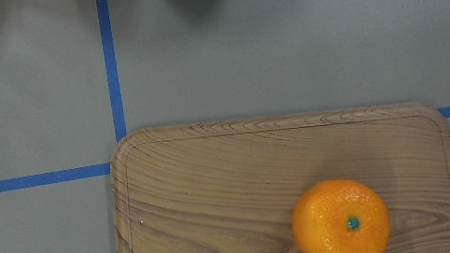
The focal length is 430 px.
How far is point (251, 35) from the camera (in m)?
0.41
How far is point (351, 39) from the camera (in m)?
0.41
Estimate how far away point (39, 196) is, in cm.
37.4
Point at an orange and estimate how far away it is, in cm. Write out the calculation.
Pixel: (341, 221)
Edges: (292, 225), (389, 225)
Size in pixels = 389 − 292 = 97 px
Physical size ≈ 7.0 cm
Depth = focal length × physical size / size in pixels = 430 × 7.0 / 97 = 31.0 cm
